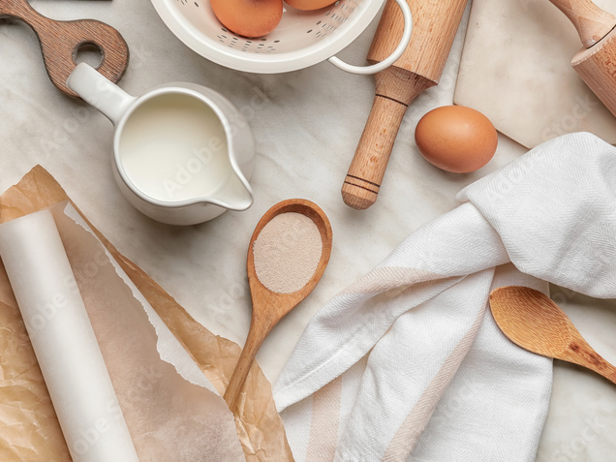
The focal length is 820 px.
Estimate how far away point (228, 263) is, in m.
0.611
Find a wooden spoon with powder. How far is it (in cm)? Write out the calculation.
Pixel: (280, 273)
Opposite edges: (230, 407), (309, 201)
Size in pixels = sqrt((309 - 230)^2 + (407 - 201)^2) = 221 px
True size: about 16.1 cm
Depth = focal length * true size / size in pixels = 820 * 16.1 / 221 = 59.7 cm
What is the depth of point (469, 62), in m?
0.620
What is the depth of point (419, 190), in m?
0.624
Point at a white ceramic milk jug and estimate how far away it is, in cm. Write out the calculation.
Pixel: (174, 148)
Opposite edges: (72, 73), (250, 204)
Size in pixels = sqrt((250 - 72)^2 + (204 - 73)^2) = 221 px
True size: about 14.8 cm
Depth = focal length * true size / size in pixels = 820 * 14.8 / 221 = 54.9 cm
